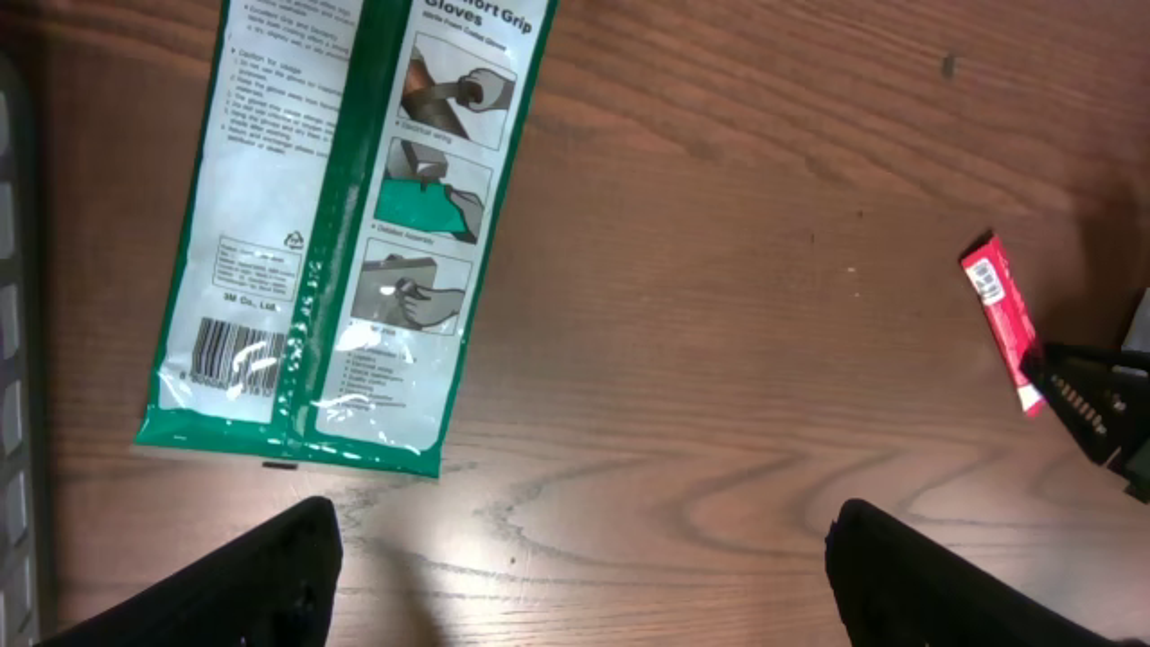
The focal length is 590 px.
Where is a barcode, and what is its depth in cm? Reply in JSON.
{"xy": [238, 351], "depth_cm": 26.6}
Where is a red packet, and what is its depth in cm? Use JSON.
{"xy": [983, 263], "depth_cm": 40.7}
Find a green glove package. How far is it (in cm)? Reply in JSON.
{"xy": [369, 96], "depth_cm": 26.1}
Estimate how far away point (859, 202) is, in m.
0.369
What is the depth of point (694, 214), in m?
0.337
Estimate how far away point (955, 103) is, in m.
0.375
